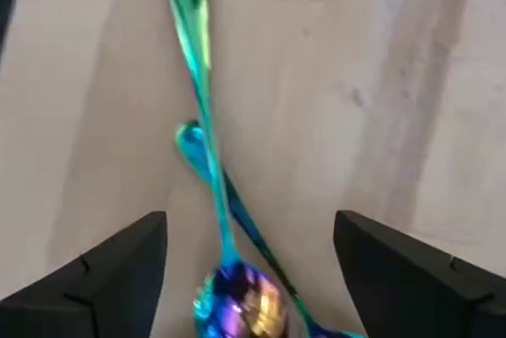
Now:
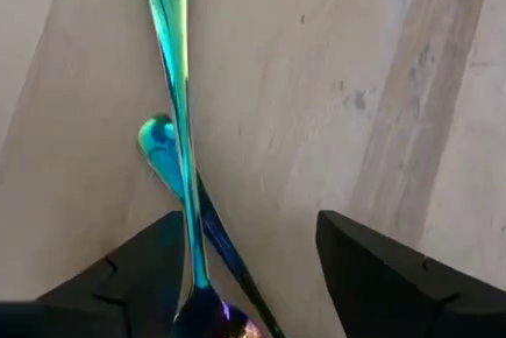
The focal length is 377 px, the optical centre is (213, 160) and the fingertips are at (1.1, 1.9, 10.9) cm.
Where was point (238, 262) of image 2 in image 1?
[258, 234]
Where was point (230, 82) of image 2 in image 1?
[247, 88]
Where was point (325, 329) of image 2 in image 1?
[332, 287]
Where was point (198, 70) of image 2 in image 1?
[220, 81]
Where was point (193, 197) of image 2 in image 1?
[220, 184]
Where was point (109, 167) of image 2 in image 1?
[153, 162]
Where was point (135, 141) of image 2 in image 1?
[172, 141]
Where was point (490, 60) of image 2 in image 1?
[471, 54]
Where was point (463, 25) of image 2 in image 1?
[446, 25]
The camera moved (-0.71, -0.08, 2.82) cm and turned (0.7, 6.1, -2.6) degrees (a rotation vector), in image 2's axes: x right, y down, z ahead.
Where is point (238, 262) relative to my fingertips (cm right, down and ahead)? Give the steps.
Match in image 1: (258, 234)
Lens distortion: small
Corrected for the turn = (258, 234) rotated by (-0.7, -6.1, 2.6) degrees = (214, 239)
Parallax in x = 214 − 238 = -24 px
Pixels from centre = 214 − 213 = 1 px
Depth = (focal length × move right − pixels from centre × move ahead) ÷ parallax = (377 × (-0.71) − 1 × 2.82) ÷ (-24) = (-267.67 − 2.82) ÷ (-24) = -270.49 ÷ (-24) = 11.3 cm
Right of the camera = (x − centre x) × depth ÷ focal length = (238 − 213) × 11.3 ÷ 377 = 0.7 cm
Down from the camera = (y − centre y) × depth ÷ focal length = (262 − 160) × 11.3 ÷ 377 = 3.1 cm
From the fingertips = (right, down, depth) − fingertips = (0.7, 3.1, 11.3) − (1.1, 1.9, 10.9) = (-0.4, 1.2, 0.4) cm
Between the fingers? maybe
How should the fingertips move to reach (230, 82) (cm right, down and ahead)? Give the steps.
Match in image 1: (247, 88)
Lens distortion: small
Corrected for the turn = (247, 88) rotated by (-0.7, -6.1, 2.6) degrees = (210, 94)
Parallax in x = 210 − 230 = -20 px
Pixels from centre = 210 − 213 = -3 px
Depth = (focal length × move right − pixels from centre × move ahead) ÷ parallax = (377 × (-0.71) − (-3) × 2.82) ÷ (-20) = (-267.67 − (-8.46)) ÷ (-20) = -259.21 ÷ (-20) = 13.0 cm
Right of the camera = (x − centre x) × depth ÷ focal length = (230 − 213) × 13.0 ÷ 377 = 0.6 cm
Down from the camera = (y − centre y) × depth ÷ focal length = (82 − 160) × 13.0 ÷ 377 = -2.7 cm
From the fingertips = (right, down, depth) − fingertips = (0.6, -2.7, 13.0) − (1.1, 1.9, 10.9) = (-0.5, -4.6, 2.1) cm
Between the fingers? no
